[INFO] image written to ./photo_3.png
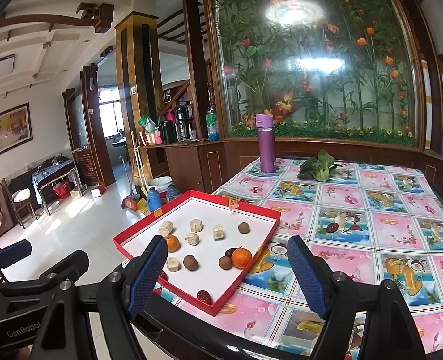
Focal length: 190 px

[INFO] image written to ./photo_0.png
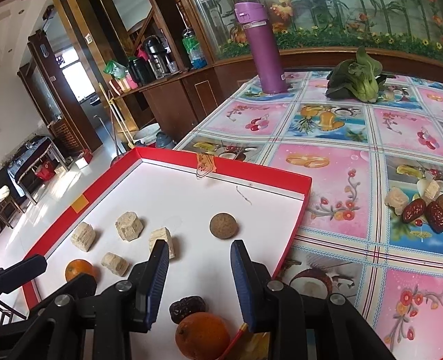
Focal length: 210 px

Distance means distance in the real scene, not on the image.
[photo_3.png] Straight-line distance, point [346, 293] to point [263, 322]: 19.0cm.
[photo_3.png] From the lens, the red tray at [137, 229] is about 38.3cm away.
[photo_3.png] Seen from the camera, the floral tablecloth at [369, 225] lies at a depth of 32.1cm.
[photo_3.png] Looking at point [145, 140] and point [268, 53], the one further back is point [145, 140].
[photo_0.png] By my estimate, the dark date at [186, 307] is 12.1cm from the camera.
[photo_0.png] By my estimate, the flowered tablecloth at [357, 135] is 24.6cm from the camera.
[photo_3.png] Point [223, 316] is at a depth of 20.7cm.
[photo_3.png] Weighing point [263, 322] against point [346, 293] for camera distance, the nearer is point [346, 293].
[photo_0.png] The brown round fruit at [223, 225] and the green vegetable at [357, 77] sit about 34.1cm from each other.
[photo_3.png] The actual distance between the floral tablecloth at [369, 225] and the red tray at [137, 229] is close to 51.9cm.
